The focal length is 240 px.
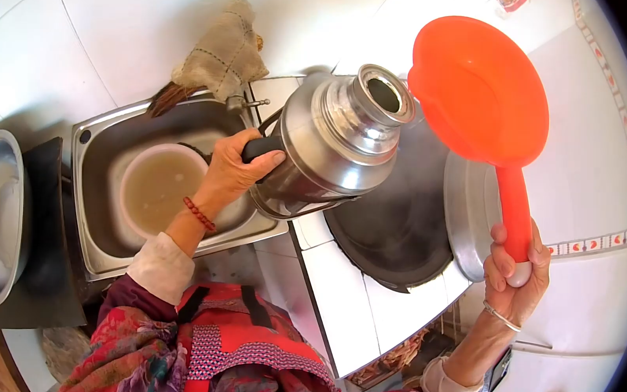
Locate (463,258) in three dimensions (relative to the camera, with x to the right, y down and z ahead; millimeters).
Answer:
(522, 206, 696)

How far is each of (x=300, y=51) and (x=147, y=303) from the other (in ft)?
2.054

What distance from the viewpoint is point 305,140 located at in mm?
236

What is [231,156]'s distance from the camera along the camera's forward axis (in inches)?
9.90

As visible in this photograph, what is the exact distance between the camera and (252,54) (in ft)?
0.925

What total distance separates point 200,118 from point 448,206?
2.651 feet

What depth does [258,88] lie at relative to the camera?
576mm

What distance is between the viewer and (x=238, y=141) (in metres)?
0.254

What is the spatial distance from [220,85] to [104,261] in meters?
0.444

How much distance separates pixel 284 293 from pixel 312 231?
1.259 feet

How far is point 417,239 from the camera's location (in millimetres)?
595

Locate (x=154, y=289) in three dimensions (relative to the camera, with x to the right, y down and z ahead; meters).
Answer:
(-0.186, 0.112, 0.225)

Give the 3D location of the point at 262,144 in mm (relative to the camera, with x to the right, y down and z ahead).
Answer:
(-56, -58, 260)

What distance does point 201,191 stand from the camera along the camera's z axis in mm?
256

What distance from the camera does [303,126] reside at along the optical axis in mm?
233

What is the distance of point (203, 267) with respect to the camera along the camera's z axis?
3.470 ft
